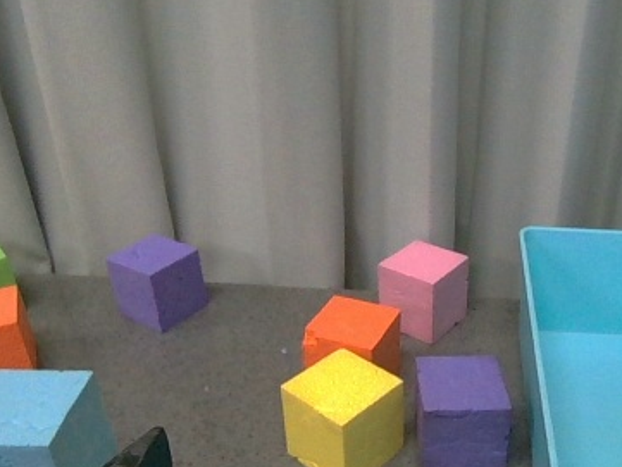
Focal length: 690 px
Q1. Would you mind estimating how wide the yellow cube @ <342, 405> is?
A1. 9.3 cm

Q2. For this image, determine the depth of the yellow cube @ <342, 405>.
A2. 44.0 cm

